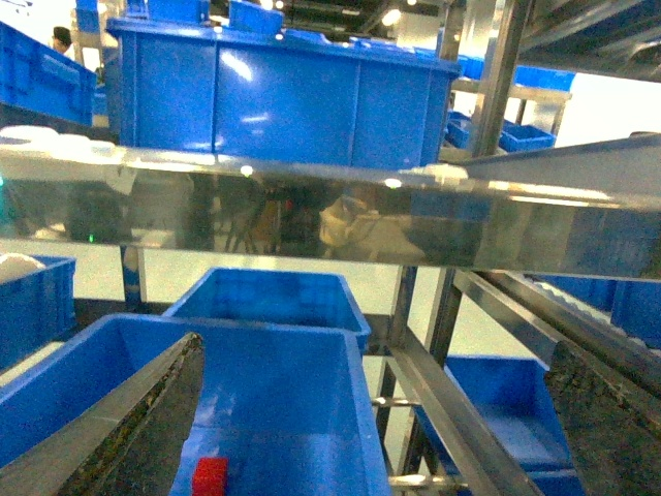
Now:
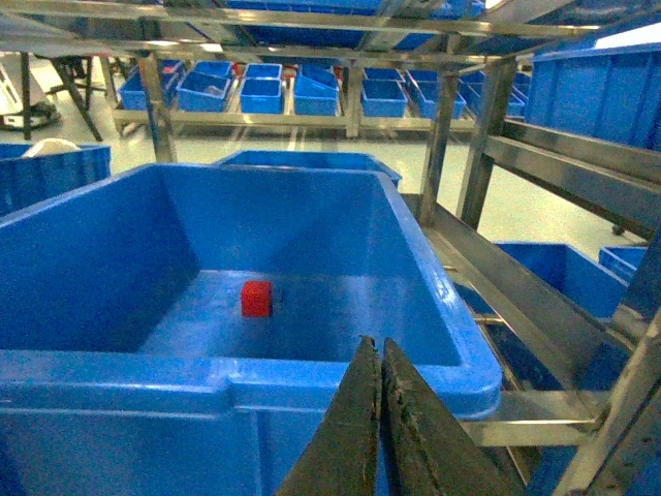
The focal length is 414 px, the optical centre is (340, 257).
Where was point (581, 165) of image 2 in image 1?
[546, 331]
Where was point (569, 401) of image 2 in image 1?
out of view
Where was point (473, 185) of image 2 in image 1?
[443, 311]
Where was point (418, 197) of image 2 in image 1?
[389, 319]
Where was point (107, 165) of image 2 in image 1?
[70, 280]
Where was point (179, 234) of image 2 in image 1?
hidden
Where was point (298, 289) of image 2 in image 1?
[259, 455]
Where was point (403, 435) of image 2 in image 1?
on the gripper
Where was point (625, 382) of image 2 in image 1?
out of view
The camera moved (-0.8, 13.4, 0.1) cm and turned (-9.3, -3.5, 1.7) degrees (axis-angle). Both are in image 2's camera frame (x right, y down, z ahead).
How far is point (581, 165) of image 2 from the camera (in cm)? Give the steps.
Same point in image 1: (546, 331)
Lens distortion: small
Corrected for the turn = (546, 331) rotated by (9.3, 3.5, -1.7) degrees = (576, 258)
Disparity in y = 258 - 165 = 93 px
Pixels from centre = 258 - 257 = 1 px
Depth = (focal length · move down - pixels from centre · move ahead) / disparity = (414 · 13.4 - 1 · 0.1) / 93 = (5547.6 - 0.1) / 93 = 5547.5 / 93 = 59.7 cm
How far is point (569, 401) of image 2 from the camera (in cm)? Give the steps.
Same point in image 1: out of view, so can't triangulate
Estimated depth ≈ 43.7 cm
